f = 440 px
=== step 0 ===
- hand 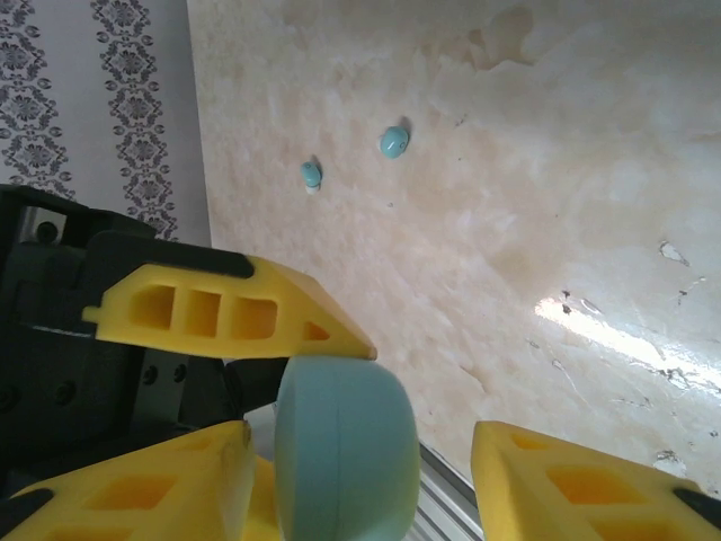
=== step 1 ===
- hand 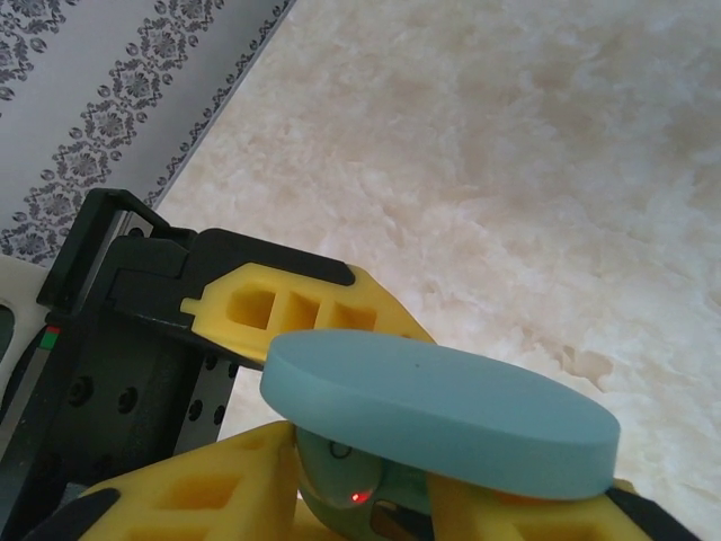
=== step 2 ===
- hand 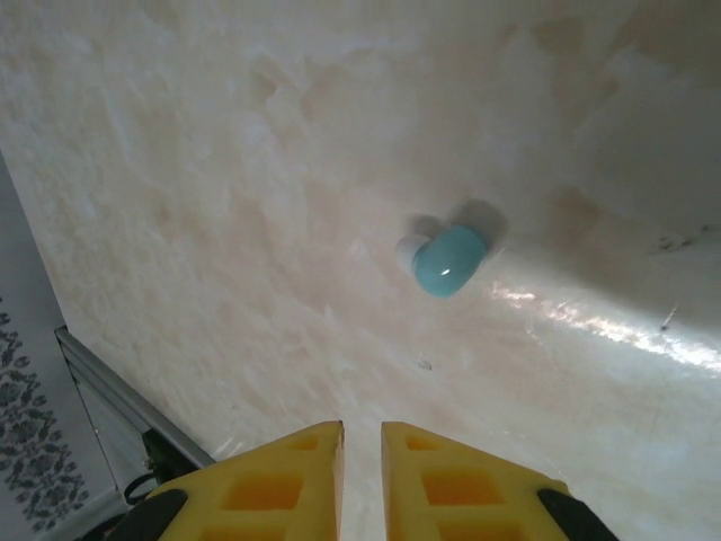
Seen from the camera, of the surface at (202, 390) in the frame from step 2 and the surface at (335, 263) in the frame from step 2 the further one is the surface at (202, 390) in the frame from step 2.
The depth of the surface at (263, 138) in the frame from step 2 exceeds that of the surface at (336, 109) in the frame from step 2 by 27 mm.
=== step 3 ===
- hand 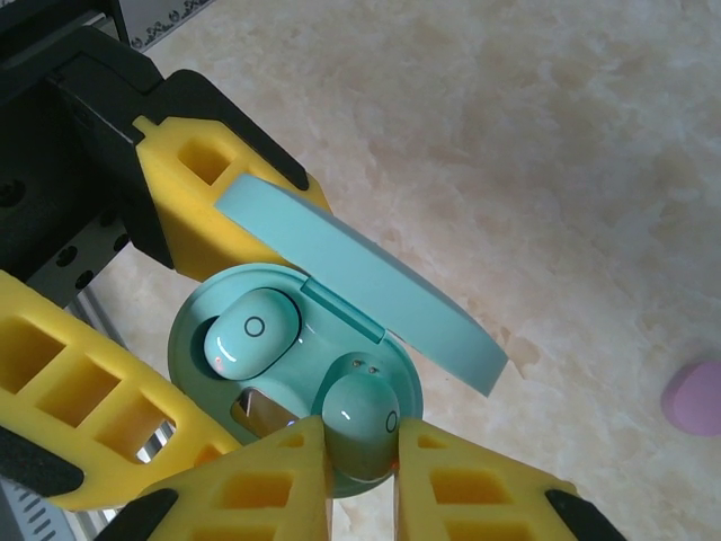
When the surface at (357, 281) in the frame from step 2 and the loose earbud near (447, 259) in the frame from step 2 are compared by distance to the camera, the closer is the loose earbud near (447, 259) in the frame from step 2.
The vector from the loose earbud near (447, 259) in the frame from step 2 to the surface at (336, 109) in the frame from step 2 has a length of 59 mm.
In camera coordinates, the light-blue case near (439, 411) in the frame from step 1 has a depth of 59 mm.
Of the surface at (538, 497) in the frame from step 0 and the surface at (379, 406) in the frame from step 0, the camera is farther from the surface at (379, 406) in the frame from step 0.
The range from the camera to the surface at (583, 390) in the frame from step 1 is 360 mm.
